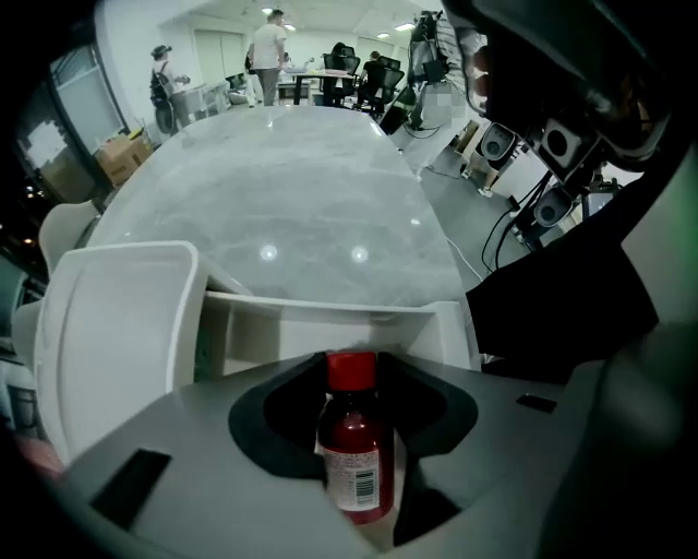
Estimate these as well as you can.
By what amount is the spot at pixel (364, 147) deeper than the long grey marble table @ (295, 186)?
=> 80 millimeters.
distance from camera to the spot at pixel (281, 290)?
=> 151 millimeters.
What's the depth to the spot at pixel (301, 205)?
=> 196 millimeters.
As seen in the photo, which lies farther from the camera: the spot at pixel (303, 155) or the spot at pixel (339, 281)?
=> The spot at pixel (303, 155).
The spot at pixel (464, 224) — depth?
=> 1495 millimeters.
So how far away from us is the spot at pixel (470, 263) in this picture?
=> 1308 millimeters.
